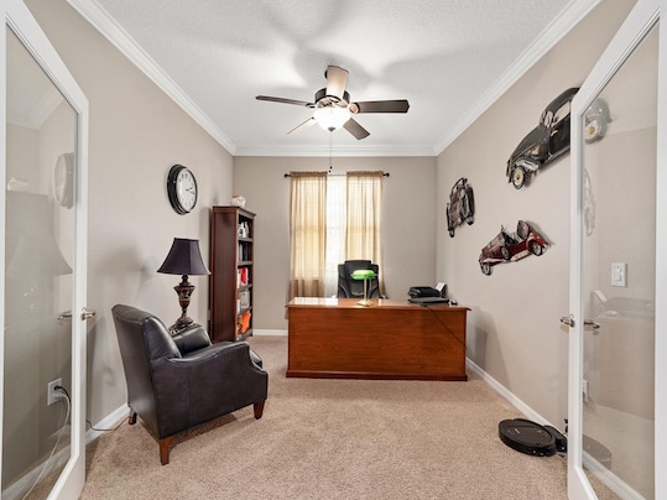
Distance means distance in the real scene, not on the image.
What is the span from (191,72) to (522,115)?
2.84m

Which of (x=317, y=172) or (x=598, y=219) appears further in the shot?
(x=317, y=172)

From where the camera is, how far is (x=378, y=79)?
2.87 metres

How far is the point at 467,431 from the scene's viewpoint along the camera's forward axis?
7.22 feet

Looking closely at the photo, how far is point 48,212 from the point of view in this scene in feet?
4.55

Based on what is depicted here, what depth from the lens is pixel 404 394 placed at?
109 inches

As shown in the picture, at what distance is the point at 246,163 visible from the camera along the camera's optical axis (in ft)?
15.9

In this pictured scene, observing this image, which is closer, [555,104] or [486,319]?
[555,104]

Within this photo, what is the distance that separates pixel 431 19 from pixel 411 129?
197 centimetres

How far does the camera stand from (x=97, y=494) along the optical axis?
1.56 m

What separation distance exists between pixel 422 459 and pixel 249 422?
118 cm

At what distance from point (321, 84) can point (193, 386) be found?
2688mm

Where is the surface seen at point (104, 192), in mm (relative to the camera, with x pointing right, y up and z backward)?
(-1569, 393, -2162)

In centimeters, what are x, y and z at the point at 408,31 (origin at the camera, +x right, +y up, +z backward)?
(53, 154, -225)

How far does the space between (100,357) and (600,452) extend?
285cm

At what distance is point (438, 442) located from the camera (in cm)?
206

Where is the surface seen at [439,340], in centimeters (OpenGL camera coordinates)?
(102, -87, -305)

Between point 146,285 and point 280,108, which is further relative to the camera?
point 280,108

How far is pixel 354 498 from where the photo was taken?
1567mm

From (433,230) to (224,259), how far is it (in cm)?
303

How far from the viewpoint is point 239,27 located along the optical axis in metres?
2.23

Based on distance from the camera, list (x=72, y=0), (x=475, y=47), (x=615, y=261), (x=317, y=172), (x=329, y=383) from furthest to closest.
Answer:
(x=317, y=172) → (x=329, y=383) → (x=475, y=47) → (x=72, y=0) → (x=615, y=261)

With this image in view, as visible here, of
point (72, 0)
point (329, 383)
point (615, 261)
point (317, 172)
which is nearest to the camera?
point (615, 261)
